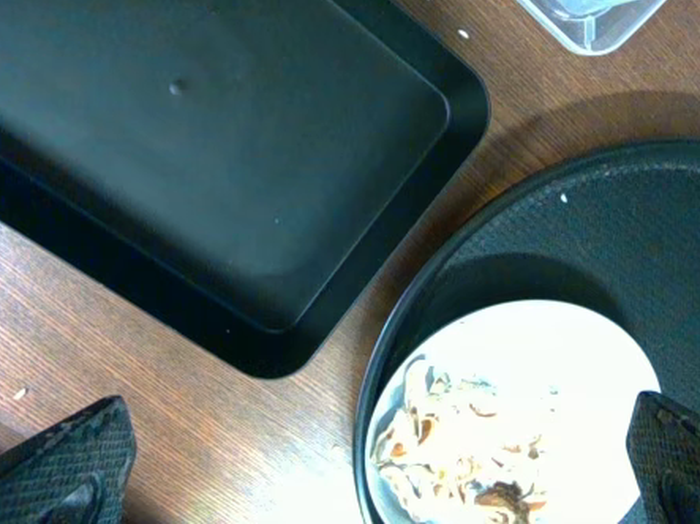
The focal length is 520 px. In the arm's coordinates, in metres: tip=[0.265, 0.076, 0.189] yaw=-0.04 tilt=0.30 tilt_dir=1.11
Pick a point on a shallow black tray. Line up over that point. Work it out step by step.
Shallow black tray: at (220, 122)
Where the gripper would land: (341, 235)
Error right in the picture ≈ -0.064 m
Error up in the picture ≈ 0.062 m
Picture right, in the arm's axes = (cos(yaw), sin(yaw)) = (cos(-0.04), sin(-0.04)) = (0.999, -0.040)
Picture up, in the arm's axes = (-sin(yaw), cos(yaw)) = (0.040, 0.999)
Move = error right * picture right + error up * picture up = -0.064 * (0.999, -0.040) + 0.062 * (0.040, 0.999) = (-0.061, 0.064) m
New position = tip + move = (0.265, 0.076) + (-0.061, 0.064) = (0.204, 0.140) m
Distance to move = sqrt((-0.061)^2 + 0.064^2) = 0.088 m
Lined up before the move (within 0.02 m)? 0.088 >= 0.02, so no
